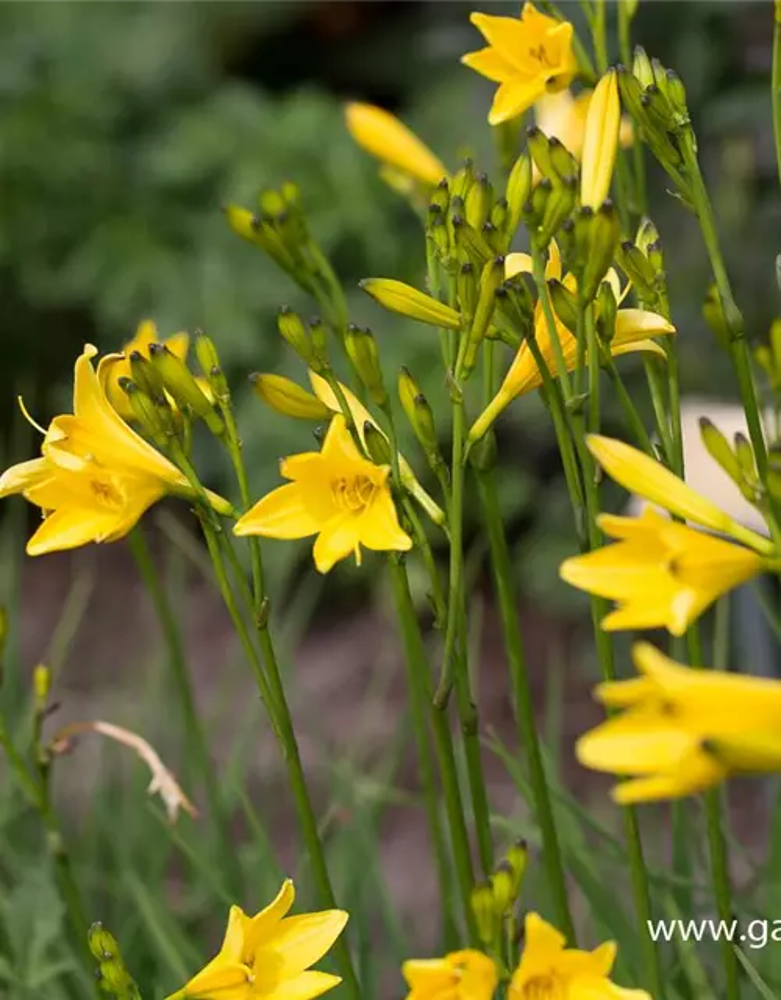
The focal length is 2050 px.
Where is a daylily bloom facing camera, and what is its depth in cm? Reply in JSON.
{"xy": [331, 503], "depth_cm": 81.7}
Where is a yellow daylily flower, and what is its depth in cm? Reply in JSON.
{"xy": [524, 360], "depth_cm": 84.5}
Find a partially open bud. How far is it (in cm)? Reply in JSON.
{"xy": [600, 141], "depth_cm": 86.5}
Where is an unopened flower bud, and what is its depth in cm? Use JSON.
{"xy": [481, 313], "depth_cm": 80.0}
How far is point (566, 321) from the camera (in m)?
0.816
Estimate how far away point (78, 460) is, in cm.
83.9
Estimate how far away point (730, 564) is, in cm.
71.7
